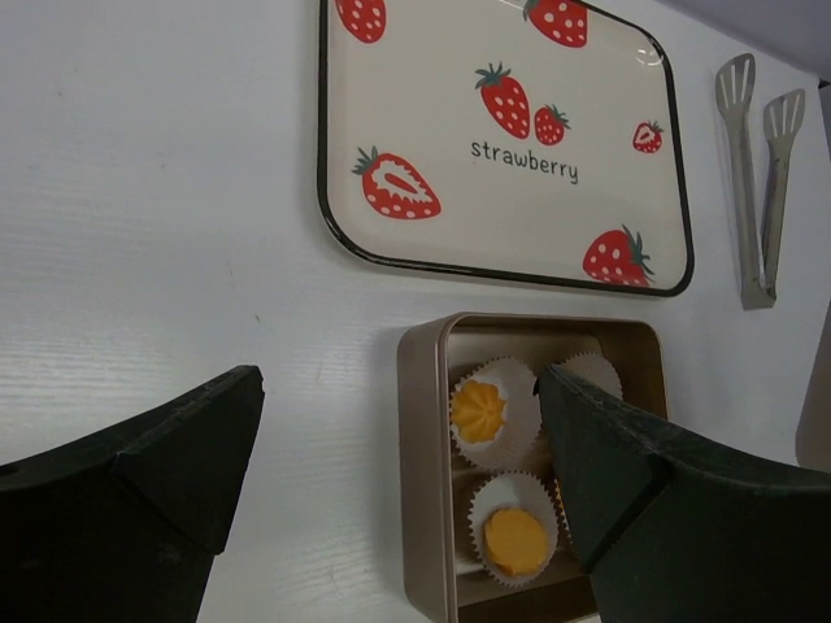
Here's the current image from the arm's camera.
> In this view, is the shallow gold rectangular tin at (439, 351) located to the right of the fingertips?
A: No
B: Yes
B: Yes
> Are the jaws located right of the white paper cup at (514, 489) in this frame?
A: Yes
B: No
B: No
